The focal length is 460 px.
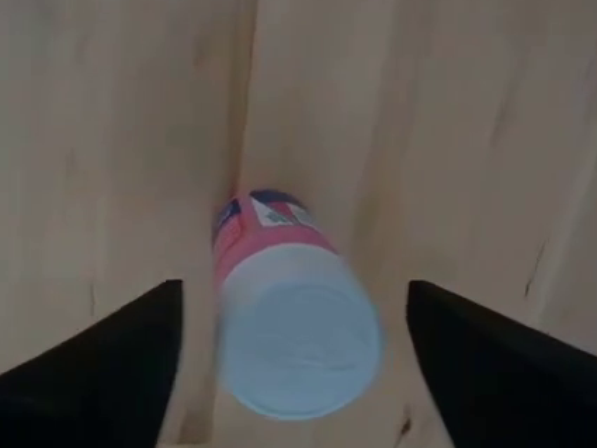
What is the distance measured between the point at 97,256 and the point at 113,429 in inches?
4.29

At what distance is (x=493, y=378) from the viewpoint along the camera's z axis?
76mm

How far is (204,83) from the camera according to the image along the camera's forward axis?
0.15 meters

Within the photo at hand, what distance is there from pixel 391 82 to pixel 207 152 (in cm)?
6.9

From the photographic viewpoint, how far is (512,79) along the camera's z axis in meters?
0.17

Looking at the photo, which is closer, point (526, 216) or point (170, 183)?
point (170, 183)

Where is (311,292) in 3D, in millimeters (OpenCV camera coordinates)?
(2, 14, 96)

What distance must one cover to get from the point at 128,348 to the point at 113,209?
3.91 inches

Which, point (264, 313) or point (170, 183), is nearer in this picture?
point (264, 313)

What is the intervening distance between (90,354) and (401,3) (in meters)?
0.15

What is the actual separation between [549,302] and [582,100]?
0.09 meters

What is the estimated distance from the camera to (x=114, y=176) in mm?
154

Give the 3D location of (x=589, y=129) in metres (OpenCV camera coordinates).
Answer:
(0.112, -0.037, 0.186)

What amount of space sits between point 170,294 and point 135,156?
0.08m

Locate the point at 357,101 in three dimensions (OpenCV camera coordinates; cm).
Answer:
(2.0, -4.3, 16.3)

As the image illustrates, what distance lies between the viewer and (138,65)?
0.14m

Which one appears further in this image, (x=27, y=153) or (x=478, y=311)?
(x=27, y=153)

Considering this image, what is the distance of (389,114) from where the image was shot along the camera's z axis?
0.17 meters

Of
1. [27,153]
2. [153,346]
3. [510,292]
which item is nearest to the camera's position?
[153,346]

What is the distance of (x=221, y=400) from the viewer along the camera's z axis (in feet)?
0.63

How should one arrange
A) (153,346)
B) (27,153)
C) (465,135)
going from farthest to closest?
(465,135)
(27,153)
(153,346)

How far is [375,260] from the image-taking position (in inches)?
7.27

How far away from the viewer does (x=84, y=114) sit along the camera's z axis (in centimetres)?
14.6
